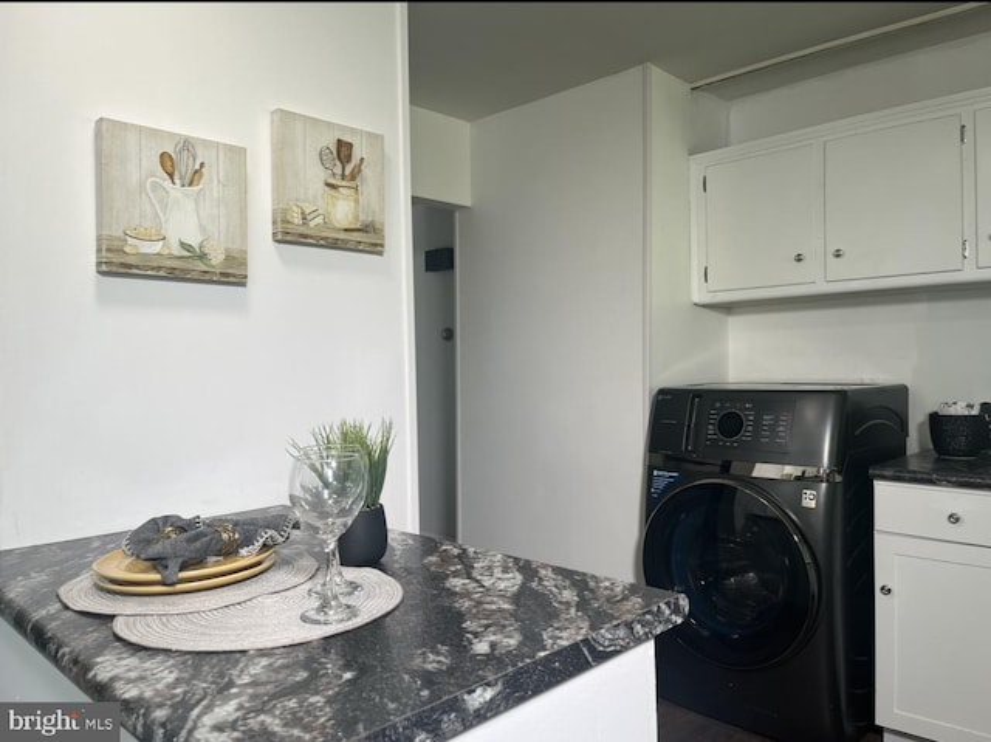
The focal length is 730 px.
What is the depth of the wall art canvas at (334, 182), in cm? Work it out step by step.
Edges: (328, 121), (328, 248)
Real size ≈ 27.7 cm
Size in pixels = 248 − 121 = 127 px
Distance from the camera = focal length × real size / size in pixels = 730 × 27.7 / 127 = 159.2 cm
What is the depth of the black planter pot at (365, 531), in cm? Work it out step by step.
Edges: (365, 507), (365, 567)
Real size ≈ 9.1 cm
Size in pixels = 567 − 507 = 60 px
Distance from the camera = focal length × real size / size in pixels = 730 × 9.1 / 60 = 110.7 cm
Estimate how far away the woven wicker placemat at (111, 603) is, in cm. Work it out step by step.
Edges: (60, 600), (315, 574)
Real size ≈ 33.5 cm
Size in pixels = √((315 − 60)² + (600 − 574)²) = 256 px
Distance from the camera = focal length × real size / size in pixels = 730 × 33.5 / 256 = 95.5 cm
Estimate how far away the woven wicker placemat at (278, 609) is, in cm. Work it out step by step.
Edges: (127, 641), (400, 583)
Real size ≈ 32.7 cm
Size in pixels = √((400 − 127)² + (641 − 583)²) = 279 px
Distance from the camera = focal length × real size / size in pixels = 730 × 32.7 / 279 = 85.6 cm
